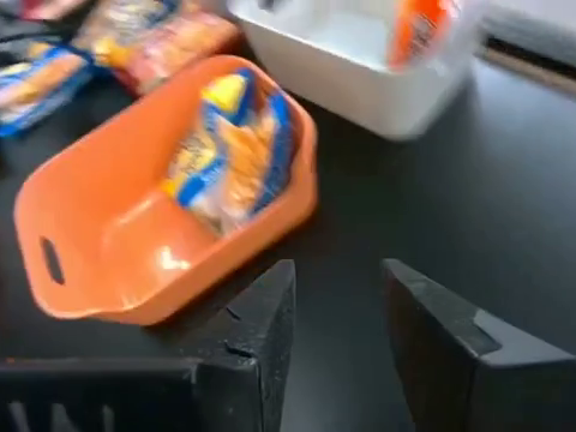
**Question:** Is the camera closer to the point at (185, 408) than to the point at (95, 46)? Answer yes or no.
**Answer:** yes

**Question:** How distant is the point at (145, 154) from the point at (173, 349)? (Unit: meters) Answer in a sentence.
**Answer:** Measured point to point, the point at (173, 349) and the point at (145, 154) are 0.161 m apart.

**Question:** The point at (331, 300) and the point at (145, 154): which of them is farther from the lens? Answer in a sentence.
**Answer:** Of the point at (331, 300) and the point at (145, 154), the more distant from the viewpoint is the point at (145, 154).

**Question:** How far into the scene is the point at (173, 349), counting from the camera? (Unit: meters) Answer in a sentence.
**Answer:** The point at (173, 349) is at a depth of 0.287 m.

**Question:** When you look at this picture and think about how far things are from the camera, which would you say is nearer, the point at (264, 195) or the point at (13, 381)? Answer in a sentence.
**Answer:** Measured from the camera, the closer of the point at (264, 195) and the point at (13, 381) is the point at (13, 381).

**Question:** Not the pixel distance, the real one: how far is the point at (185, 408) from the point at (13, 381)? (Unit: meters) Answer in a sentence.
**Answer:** The segment joining the point at (185, 408) and the point at (13, 381) has a length of 0.015 m.

